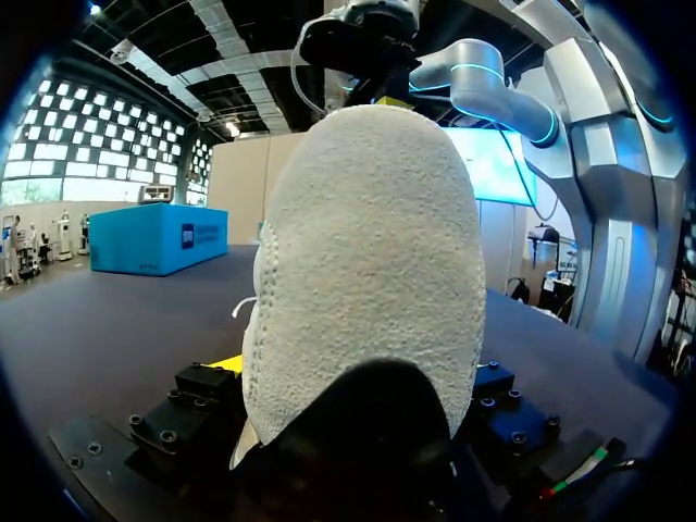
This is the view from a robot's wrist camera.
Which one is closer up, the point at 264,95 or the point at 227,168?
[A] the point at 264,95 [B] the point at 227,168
[B]

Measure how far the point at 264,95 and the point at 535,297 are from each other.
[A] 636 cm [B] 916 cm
[A]

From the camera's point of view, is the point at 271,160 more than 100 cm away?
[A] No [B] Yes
[B]

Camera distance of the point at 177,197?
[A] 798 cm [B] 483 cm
[B]

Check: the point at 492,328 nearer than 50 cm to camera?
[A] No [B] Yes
[B]

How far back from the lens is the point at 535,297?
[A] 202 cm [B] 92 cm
[A]

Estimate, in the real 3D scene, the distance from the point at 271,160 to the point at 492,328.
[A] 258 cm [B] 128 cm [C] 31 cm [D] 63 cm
[A]

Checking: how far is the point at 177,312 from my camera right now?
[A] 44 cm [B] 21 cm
[B]

